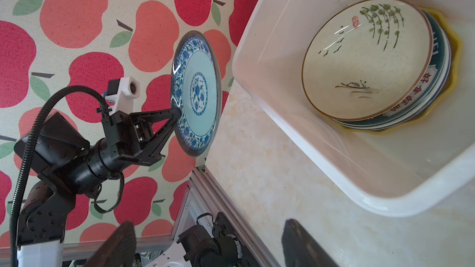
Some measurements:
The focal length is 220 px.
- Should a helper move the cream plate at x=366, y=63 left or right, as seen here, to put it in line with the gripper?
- left
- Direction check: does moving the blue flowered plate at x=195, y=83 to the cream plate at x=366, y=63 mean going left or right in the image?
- right
